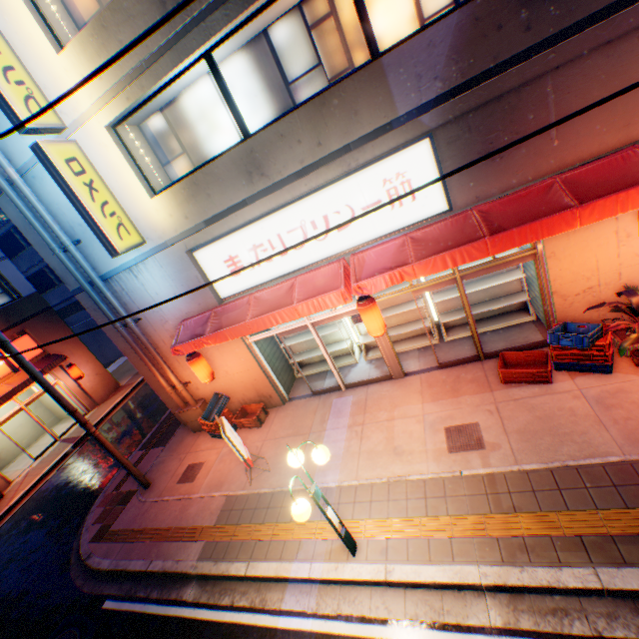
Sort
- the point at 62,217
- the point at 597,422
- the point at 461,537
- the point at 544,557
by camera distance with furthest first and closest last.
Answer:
the point at 62,217, the point at 597,422, the point at 461,537, the point at 544,557

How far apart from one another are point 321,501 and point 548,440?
14.5 ft

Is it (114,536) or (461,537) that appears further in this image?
(114,536)

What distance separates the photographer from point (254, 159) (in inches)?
261

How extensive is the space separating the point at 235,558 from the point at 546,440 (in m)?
6.31

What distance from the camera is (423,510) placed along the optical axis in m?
5.56

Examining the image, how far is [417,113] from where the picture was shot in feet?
18.5

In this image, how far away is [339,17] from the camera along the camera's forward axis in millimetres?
6008

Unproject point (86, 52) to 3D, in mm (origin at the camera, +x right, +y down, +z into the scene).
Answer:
(-4583, -5251, 6281)

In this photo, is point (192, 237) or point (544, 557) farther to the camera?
point (192, 237)

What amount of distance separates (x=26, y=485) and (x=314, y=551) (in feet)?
48.0

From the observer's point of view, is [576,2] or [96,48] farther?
[96,48]

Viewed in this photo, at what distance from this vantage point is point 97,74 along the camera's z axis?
2.68 metres

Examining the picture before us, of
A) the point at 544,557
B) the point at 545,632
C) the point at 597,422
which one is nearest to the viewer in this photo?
the point at 545,632

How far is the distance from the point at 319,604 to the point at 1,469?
19.7m

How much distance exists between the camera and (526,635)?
3973 mm

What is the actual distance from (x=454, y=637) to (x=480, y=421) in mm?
3484

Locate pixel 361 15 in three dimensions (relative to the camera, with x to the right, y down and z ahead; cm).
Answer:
(70, -505, 530)

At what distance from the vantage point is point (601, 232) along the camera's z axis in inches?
235

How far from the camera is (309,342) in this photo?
11047 millimetres

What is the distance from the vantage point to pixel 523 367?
284 inches

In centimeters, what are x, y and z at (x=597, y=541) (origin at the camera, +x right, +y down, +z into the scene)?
(370, 296, 425)

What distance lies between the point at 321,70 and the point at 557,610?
9525 mm
